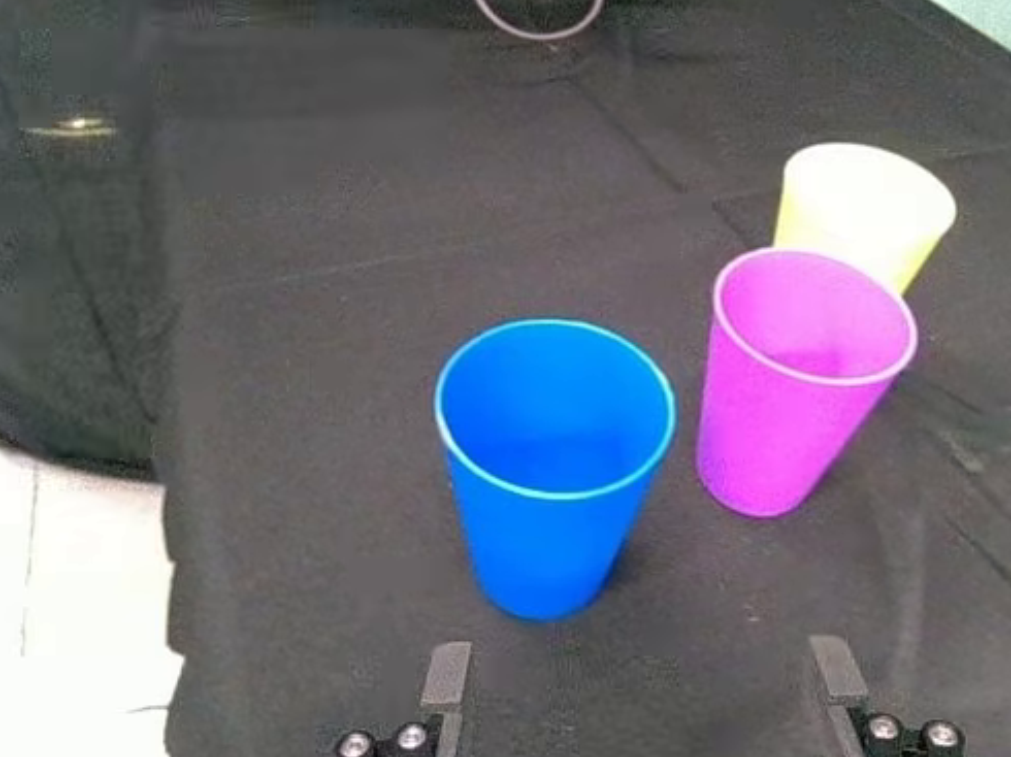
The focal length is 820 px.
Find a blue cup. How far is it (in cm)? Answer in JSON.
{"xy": [553, 411], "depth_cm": 26.0}
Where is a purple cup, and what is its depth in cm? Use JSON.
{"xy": [811, 339], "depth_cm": 29.4}
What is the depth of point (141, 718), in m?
0.796
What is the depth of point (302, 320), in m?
0.345
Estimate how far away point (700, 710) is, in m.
0.250
